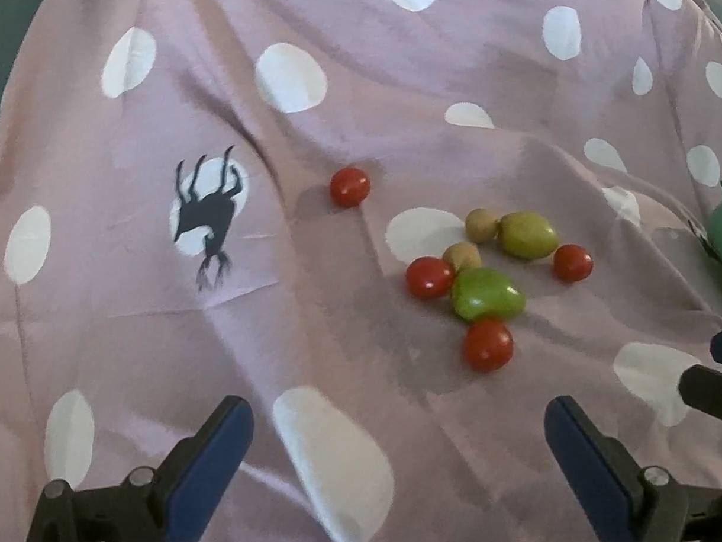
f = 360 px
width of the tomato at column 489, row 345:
2.8 cm.
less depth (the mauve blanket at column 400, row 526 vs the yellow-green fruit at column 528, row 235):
The mauve blanket.
